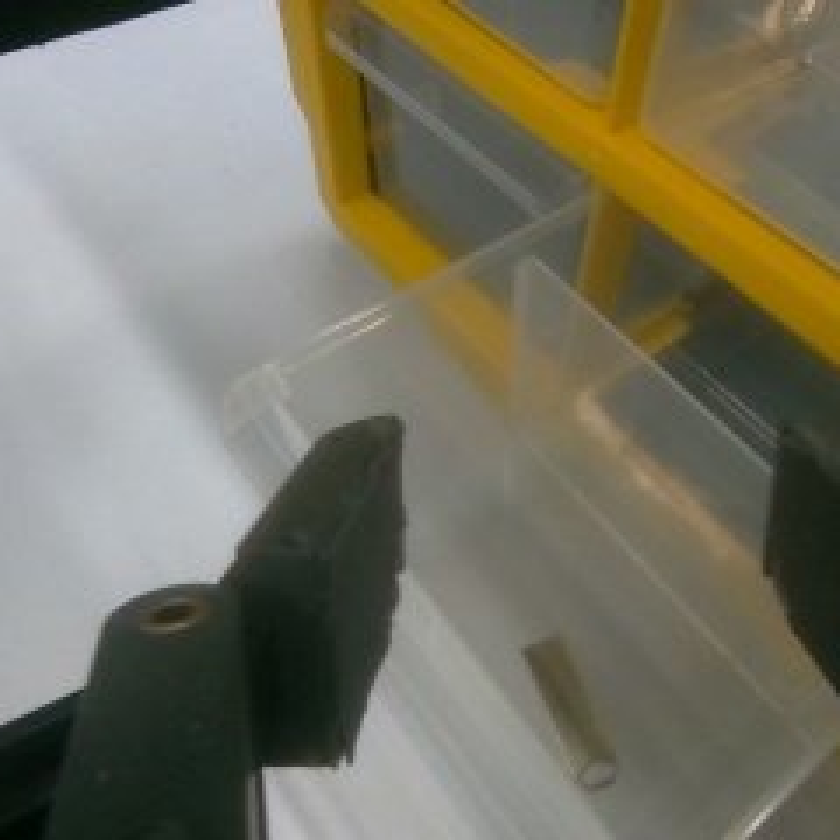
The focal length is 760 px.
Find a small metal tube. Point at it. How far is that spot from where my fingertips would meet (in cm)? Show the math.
Where the fingertips would meet: pixel (576, 464), depth: about 11.2 cm
Small metal tube: pixel (568, 712), depth: about 21.6 cm
Forward = object depth - fingertip depth = 21.6 - 11.2 = 10.4 cm
Right of the fingertips: about 0.6 cm
Down from the fingertips: about 7.7 cm
Distance = sqrt(forward^2 + right^2 + down^2) = sqrt(10.4^2 + 0.6^2 + 7.7^2) = 13.0 cm
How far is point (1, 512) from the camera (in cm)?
23.8
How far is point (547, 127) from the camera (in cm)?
18.7
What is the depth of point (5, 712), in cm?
20.6
